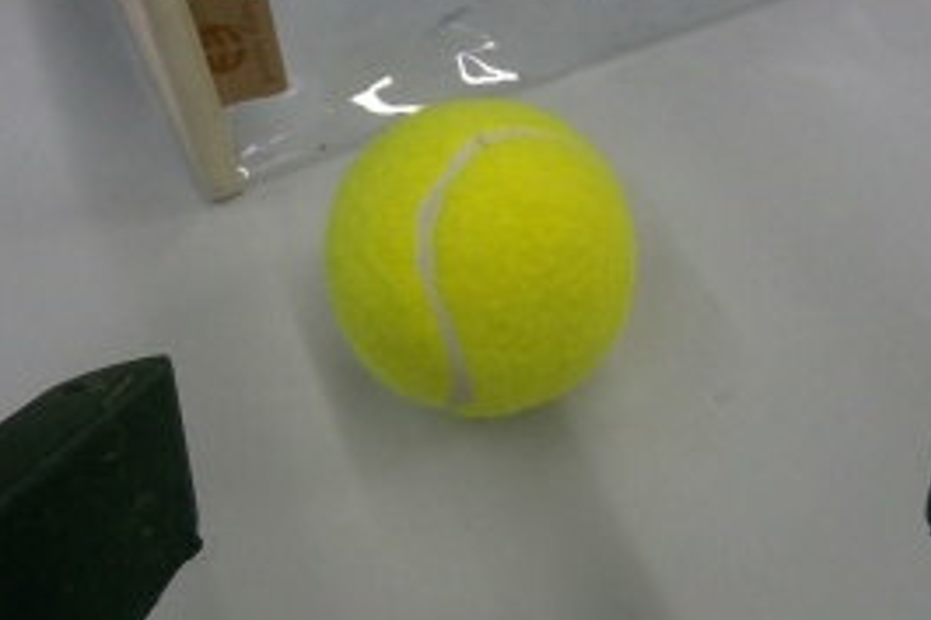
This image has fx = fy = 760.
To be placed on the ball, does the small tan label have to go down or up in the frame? down
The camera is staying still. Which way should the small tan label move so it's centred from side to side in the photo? right
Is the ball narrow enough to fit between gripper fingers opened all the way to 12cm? yes
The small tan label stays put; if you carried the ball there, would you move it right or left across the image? left
